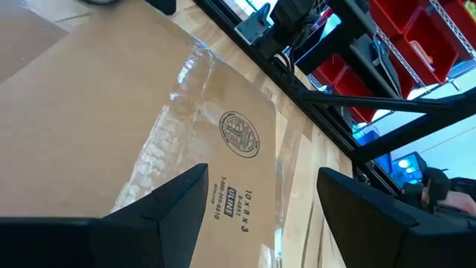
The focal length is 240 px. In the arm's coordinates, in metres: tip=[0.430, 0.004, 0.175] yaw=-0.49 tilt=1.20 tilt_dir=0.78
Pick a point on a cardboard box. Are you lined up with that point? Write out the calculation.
Cardboard box: pixel (129, 93)
Spot straight below the gripper: (178, 233)
Offset right in the picture ≈ -0.064 m
Offset up in the picture ≈ 0.087 m
Picture right, in the arm's axes = (cos(yaw), sin(yaw)) = (cos(-0.49), sin(-0.49)) = (0.882, -0.471)
Picture up, in the arm's axes = (-sin(yaw), cos(yaw)) = (0.471, 0.882)
Move = offset right × picture right + offset up × picture up = -0.064 × (0.882, -0.471) + 0.087 × (0.471, 0.882) = (-0.015, 0.107) m
New position = tip + move = (0.430, 0.004) + (-0.015, 0.107) = (0.415, 0.111) m
Distance to move = √((-0.015)² + 0.107²) = 0.108 m
Lined up (within 0.02 m)? 0.108 ≥ 0.02, so no
